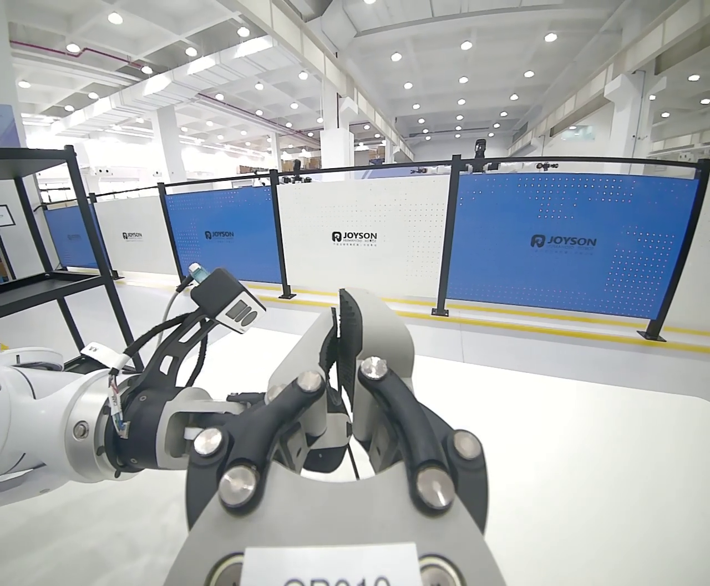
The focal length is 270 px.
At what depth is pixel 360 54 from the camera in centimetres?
406.4

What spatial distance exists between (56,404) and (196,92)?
5.699 meters

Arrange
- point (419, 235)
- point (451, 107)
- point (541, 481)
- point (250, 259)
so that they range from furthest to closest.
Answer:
1. point (451, 107)
2. point (250, 259)
3. point (419, 235)
4. point (541, 481)

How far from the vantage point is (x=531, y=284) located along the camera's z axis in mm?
1935

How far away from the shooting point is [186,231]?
9.943 ft

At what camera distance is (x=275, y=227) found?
262.3cm

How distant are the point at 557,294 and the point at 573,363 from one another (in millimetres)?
553

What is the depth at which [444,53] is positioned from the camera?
399.1 cm

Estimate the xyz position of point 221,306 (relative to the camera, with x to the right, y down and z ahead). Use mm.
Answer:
(-94, 10, 210)

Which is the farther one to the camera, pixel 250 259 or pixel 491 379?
pixel 250 259

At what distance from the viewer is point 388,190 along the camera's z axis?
2.102 metres

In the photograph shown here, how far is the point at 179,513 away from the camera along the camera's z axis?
30.3 cm

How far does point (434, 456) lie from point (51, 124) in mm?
7318

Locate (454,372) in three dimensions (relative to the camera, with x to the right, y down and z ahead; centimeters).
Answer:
(21.7, 15.4, 51.9)

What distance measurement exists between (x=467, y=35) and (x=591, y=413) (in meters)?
5.237

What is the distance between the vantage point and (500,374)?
0.508 m

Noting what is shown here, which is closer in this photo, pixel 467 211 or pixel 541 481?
pixel 541 481

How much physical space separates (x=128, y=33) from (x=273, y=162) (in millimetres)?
3317

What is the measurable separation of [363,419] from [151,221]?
3896mm

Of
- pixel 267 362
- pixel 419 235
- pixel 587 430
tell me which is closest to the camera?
pixel 587 430

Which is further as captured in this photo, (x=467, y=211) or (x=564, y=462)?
(x=467, y=211)

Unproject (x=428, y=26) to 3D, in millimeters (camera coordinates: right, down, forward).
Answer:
(1218, -3731, 3437)

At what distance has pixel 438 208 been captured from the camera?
2.002 m
